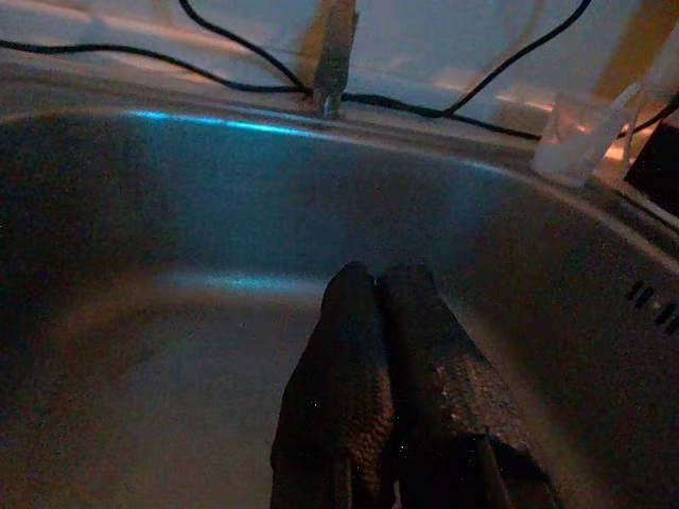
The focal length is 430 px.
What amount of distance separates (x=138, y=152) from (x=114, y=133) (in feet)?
0.067

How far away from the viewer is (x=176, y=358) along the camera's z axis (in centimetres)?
34.7

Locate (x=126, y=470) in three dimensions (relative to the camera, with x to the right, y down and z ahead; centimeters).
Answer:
(-14.0, 14.0, 27.7)

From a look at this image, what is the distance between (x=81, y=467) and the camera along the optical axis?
0.272 metres

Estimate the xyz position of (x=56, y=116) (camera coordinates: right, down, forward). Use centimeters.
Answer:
(-18.8, -9.2, 28.2)

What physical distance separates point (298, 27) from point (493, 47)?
205 millimetres

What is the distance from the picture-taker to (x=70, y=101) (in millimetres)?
298

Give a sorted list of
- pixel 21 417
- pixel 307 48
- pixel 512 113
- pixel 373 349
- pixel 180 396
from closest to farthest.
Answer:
pixel 373 349
pixel 21 417
pixel 180 396
pixel 307 48
pixel 512 113

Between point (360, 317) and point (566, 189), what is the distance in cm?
37.5

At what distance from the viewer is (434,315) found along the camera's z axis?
2.90 inches

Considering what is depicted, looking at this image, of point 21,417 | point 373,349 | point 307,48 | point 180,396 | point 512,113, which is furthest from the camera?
point 512,113

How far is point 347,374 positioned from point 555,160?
1.294ft

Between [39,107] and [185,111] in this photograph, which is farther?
[185,111]

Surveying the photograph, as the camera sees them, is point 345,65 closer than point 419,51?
Yes

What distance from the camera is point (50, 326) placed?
1.013 feet

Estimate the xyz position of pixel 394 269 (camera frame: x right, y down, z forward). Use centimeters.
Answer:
(1.1, 0.3, 9.2)

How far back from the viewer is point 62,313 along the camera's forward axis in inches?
12.55

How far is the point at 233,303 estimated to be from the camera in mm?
400

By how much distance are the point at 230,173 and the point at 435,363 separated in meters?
0.320

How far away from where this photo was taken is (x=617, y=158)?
443mm

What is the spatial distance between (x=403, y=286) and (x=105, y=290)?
33.9 cm

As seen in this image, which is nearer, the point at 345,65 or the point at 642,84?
the point at 345,65

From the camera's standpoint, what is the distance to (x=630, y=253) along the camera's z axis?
32.8 centimetres
